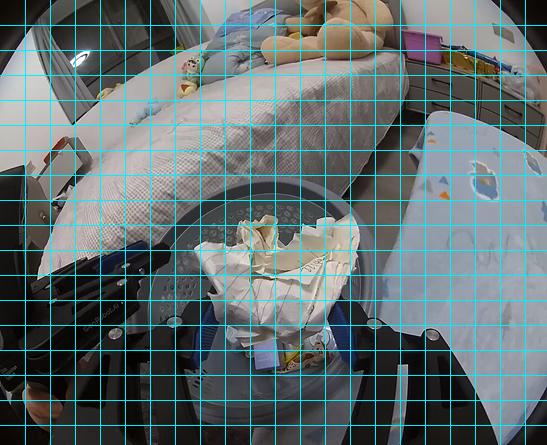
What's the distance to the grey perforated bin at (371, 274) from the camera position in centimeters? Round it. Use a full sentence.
The grey perforated bin at (371, 274) appears at a camera distance of 14 cm.
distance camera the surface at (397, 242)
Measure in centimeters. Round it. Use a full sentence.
From the viewpoint of this photo, the surface at (397, 242) is 18 cm away.
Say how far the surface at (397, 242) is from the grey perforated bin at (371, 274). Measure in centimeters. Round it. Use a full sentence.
The surface at (397, 242) and the grey perforated bin at (371, 274) are 7 cm apart.
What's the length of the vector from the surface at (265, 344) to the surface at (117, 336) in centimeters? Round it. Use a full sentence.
The segment joining the surface at (265, 344) and the surface at (117, 336) has a length of 30 cm.
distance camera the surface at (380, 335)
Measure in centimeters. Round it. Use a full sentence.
From the lens, the surface at (380, 335) is about 6 cm away.
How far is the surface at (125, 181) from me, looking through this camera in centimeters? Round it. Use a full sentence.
The picture puts the surface at (125, 181) at a depth of 34 cm.
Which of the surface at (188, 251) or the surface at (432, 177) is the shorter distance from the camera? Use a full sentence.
Between the surface at (188, 251) and the surface at (432, 177), the one closer to the camera is the surface at (432, 177).
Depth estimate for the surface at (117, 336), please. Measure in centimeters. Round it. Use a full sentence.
Seen from the camera, the surface at (117, 336) lies at a depth of 6 cm.
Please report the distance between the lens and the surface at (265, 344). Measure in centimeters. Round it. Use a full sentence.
From where the picture was taken, the surface at (265, 344) is about 32 cm away.
